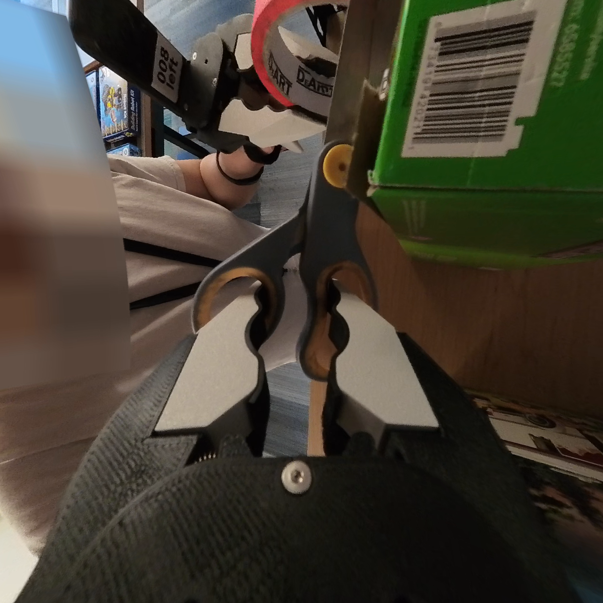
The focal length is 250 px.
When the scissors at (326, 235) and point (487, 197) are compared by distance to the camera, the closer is point (487, 197).
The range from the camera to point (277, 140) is 20 cm.
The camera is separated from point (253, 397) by 7 cm.
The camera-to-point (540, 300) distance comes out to 26 cm.
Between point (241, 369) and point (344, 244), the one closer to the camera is point (241, 369).
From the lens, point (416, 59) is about 6 cm away.
